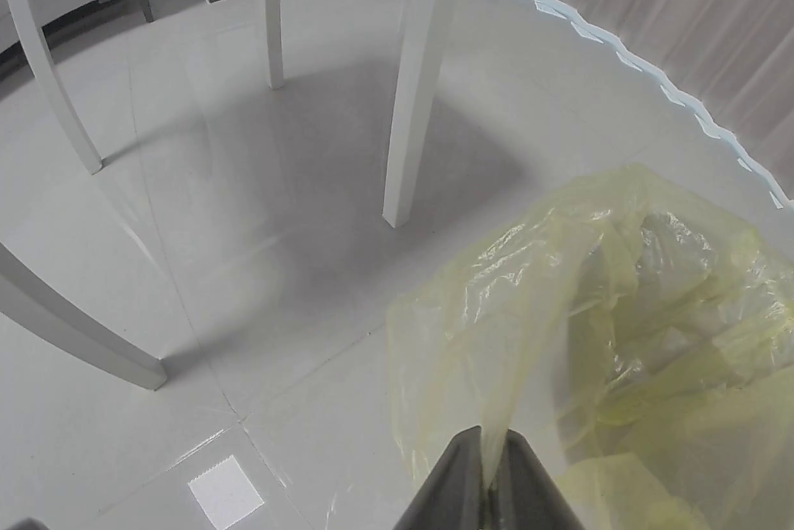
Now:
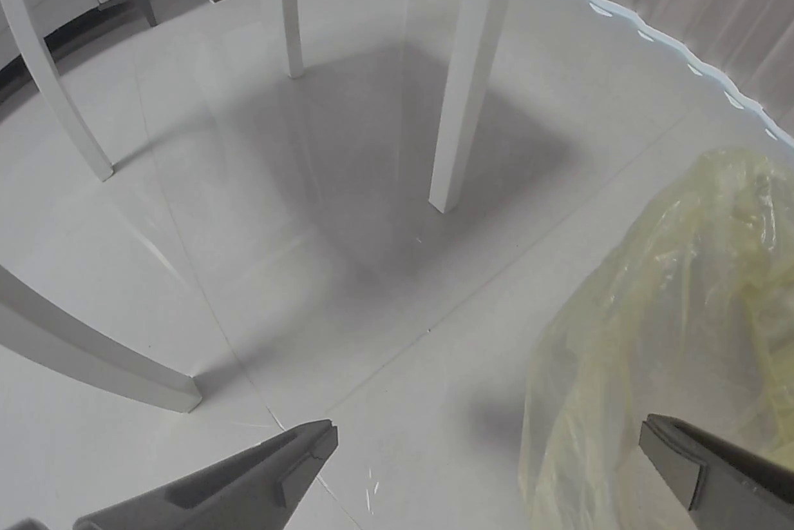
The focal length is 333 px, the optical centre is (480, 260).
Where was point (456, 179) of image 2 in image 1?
[407, 198]
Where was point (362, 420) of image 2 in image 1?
[303, 409]
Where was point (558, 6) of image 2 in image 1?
[543, 28]
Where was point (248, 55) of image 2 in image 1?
[235, 61]
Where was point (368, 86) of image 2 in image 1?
[343, 101]
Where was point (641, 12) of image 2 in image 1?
[623, 37]
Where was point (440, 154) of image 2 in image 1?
[392, 175]
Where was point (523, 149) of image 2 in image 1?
[481, 170]
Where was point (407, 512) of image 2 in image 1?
[337, 493]
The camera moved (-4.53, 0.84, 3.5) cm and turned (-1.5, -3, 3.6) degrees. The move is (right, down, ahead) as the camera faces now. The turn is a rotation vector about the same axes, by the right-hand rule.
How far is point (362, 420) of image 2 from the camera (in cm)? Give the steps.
Same point in image 1: (303, 409)
Lens distortion: too large to triangulate
Depth by eye ≈ 26.0 cm
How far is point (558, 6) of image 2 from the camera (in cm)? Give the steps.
Same point in image 1: (543, 28)
Lens distortion: too large to triangulate
Depth by eye ≈ 95.0 cm
